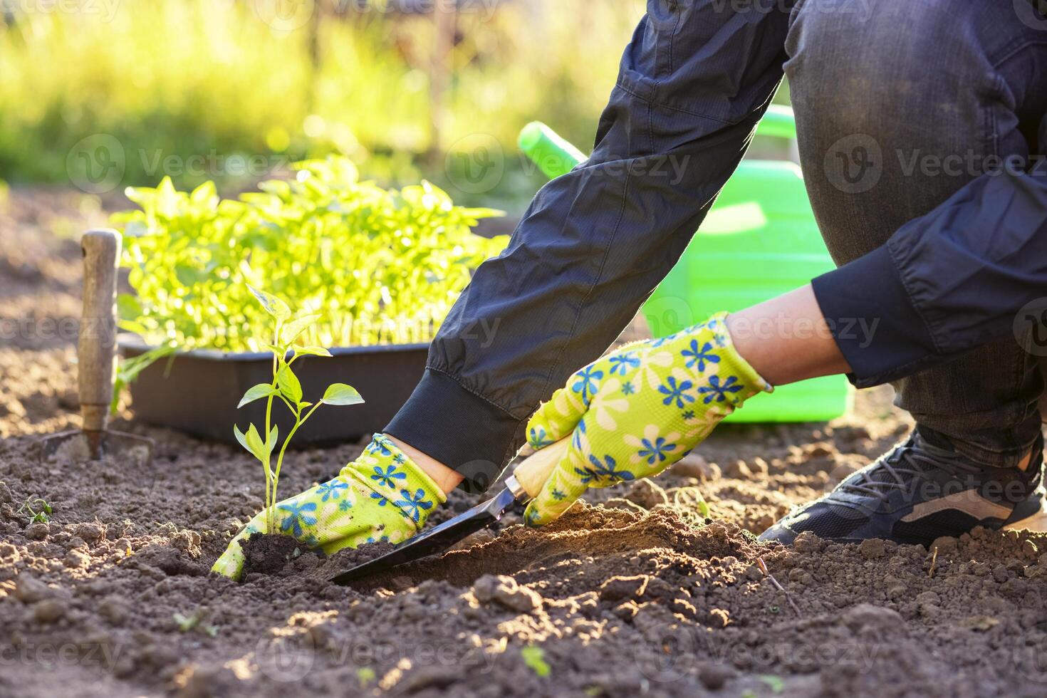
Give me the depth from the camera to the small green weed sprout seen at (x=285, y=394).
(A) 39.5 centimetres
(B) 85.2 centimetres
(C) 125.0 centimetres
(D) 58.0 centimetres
C
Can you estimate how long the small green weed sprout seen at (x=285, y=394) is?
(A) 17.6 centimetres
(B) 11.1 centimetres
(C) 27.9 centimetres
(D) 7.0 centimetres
A
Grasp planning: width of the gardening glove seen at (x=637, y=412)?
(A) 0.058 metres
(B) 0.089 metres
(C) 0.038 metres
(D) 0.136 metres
B
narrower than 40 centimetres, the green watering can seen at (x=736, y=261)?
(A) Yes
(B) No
A
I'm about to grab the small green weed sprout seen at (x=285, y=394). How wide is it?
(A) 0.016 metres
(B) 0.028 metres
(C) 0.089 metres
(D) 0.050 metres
C
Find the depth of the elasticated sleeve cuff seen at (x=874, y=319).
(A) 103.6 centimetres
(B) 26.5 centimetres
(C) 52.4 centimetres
A
